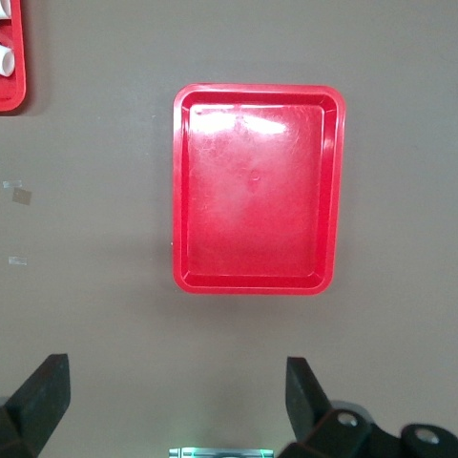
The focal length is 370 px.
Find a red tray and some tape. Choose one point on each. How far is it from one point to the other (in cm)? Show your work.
Red tray: pixel (259, 147), depth ≈ 60.1 cm
Tape: pixel (13, 260), depth ≈ 63.5 cm
Gap in the image plane ≈ 45.8 cm
Depth gap = 63.5 - 60.1 = 3.4 cm
Straight-line distance = √(gap in the image plane² + depth gap²) = √(45.8² + 3.4²) = 45.9 cm
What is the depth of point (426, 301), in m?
0.649
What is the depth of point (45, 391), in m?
0.127
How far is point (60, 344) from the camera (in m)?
0.662
